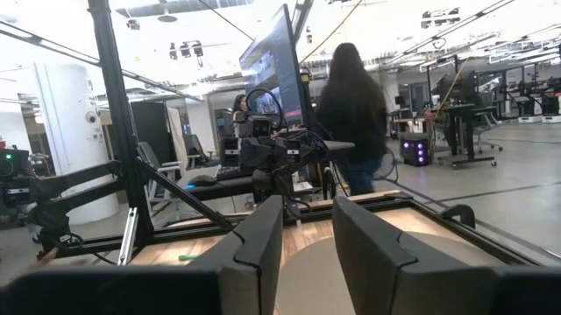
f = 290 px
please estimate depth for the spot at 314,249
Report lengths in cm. 57.6 cm
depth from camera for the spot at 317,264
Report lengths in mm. 522 mm
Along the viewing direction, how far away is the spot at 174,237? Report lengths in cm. 71.6 cm
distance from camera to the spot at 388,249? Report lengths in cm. 6.5 cm
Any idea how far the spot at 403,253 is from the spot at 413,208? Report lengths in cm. 73.9 cm
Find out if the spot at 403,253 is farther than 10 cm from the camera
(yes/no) No
